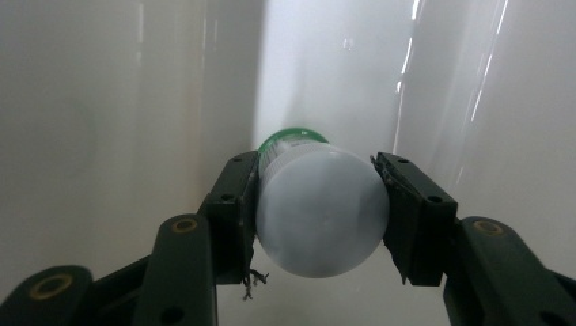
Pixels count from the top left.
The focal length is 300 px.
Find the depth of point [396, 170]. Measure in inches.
Roughly 3.5 inches

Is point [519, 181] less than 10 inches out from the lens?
Yes

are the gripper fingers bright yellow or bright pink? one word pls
Neither

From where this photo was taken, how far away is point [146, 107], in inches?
Roughly 6.3 inches

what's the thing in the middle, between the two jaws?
A white-capped container

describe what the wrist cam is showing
A dark two-finger gripper has its jaws on either side of a container with a rounded white end facing the camera and a bit of green at the far end. Behind it are smooth, pale, shiny surfaces, like the inside of a bin or tub. Some dark frayed strands hang near the left finger.

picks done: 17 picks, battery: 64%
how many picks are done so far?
17 picks are done so far.

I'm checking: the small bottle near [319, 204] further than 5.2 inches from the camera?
No

